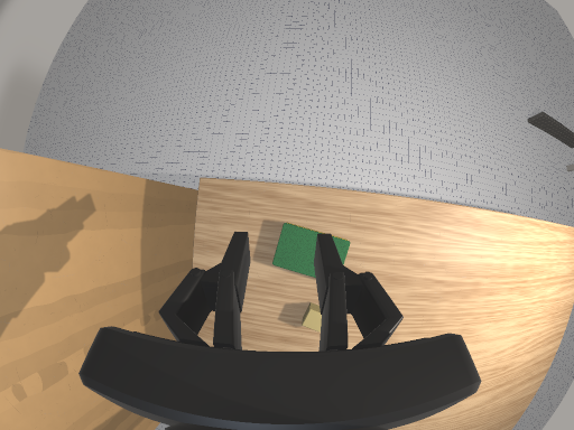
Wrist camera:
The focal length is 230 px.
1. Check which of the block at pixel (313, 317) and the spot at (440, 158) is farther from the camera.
spot at (440, 158)
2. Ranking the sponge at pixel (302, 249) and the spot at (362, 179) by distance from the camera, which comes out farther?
spot at (362, 179)
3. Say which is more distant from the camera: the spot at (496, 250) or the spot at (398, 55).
spot at (398, 55)
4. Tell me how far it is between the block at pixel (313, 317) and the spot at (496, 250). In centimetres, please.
38.1
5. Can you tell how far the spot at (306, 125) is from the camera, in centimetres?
127.1
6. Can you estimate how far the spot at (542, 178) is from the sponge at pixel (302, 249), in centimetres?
218.3
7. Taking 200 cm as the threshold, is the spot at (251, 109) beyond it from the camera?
No
